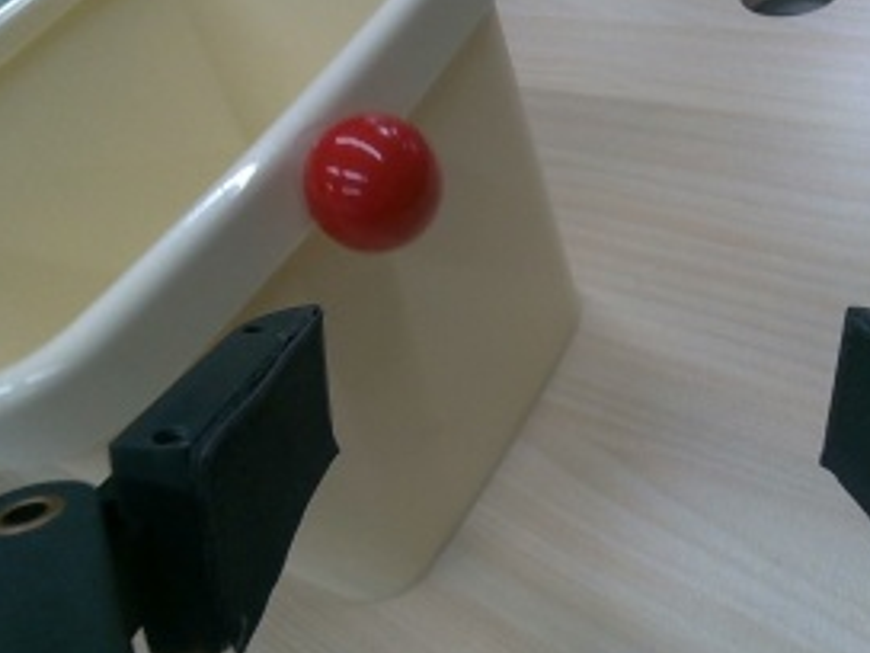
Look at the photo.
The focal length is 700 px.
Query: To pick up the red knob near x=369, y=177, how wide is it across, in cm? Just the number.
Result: 2.4
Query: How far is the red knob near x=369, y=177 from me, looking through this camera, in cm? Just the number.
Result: 12.3
